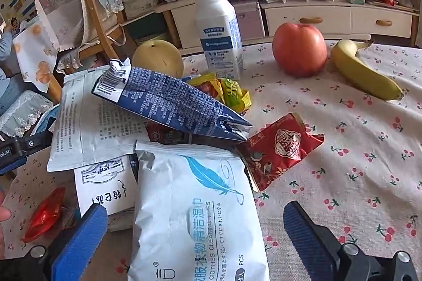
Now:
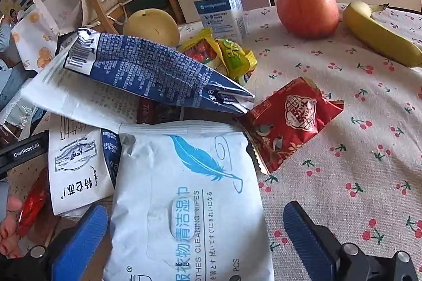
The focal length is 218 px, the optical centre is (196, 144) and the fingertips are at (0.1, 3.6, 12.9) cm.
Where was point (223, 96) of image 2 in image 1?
[230, 126]
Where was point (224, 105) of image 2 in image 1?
[231, 133]
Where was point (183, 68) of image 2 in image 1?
[201, 102]
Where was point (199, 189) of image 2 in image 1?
[210, 201]
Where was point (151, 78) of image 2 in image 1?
[172, 109]
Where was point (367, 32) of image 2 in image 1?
[351, 70]
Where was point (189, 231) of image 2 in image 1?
[204, 233]
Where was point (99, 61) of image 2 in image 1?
[127, 90]
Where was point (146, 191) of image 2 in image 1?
[167, 199]
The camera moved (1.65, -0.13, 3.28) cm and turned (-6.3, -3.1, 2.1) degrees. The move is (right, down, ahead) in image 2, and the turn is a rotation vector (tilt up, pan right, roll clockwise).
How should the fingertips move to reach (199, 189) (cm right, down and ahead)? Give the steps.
In image 1: (210, 201)
Lens distortion: small
Corrected for the turn = (210, 201) rotated by (6.3, 3.1, -2.1) degrees = (223, 175)
Disparity in x = 223 - 199 = 24 px
Pixels from centre = 223 - 196 = 27 px
Depth = (focal length * move right - pixels from centre * move ahead) / disparity = (218 * 1.65 - 27 * 3.28) / 24 = (359.7 - 88.56) / 24 = 271.14 / 24 = 11.3 cm
Right of the camera = (x - centre x) * depth / focal length = (199 - 196) * 11.3 / 218 = 0.2 cm
Down from the camera = (y - centre y) * depth / focal length = (189 - 144) * 11.3 / 218 = 2.3 cm
Offset = (right, down, depth) - fingertips = (0.2, 2.3, 11.3) - (0.1, 3.6, 12.9) = (0.1, -1.3, -1.6) cm
Would the fingertips close on that exact spot? maybe
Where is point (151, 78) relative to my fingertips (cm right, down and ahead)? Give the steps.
In image 1: (172, 109)
Lens distortion: small
Corrected for the turn = (172, 109) rotated by (6.3, 3.1, -2.1) degrees = (182, 85)
Disparity in x = 182 - 151 = 31 px
Pixels from centre = 182 - 196 = -14 px
Depth = (focal length * move right - pixels from centre * move ahead) / disparity = (218 * 1.65 - (-14) * 3.28) / 31 = (359.7 - (-45.92)) / 31 = 405.62 / 31 = 13.1 cm
Right of the camera: about -2.9 cm
Down from the camera: about -4.2 cm
Offset = (right, down, depth) - fingertips = (-2.9, -4.2, 13.1) - (0.1, 3.6, 12.9) = (-3.0, -7.8, 0.2) cm
Would the fingertips close on that exact spot? no
